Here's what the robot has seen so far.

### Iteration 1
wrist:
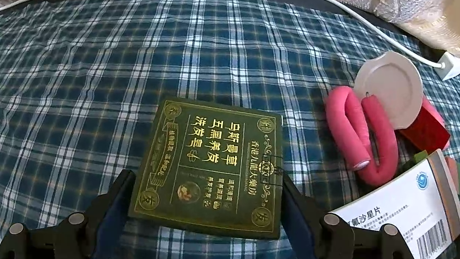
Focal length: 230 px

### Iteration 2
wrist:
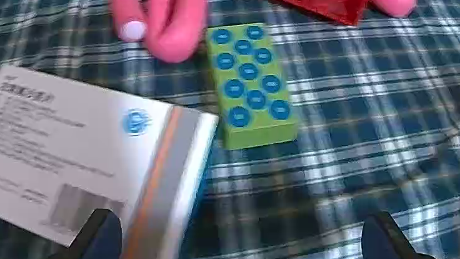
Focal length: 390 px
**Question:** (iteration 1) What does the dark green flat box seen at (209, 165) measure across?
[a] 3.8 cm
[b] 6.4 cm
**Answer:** b

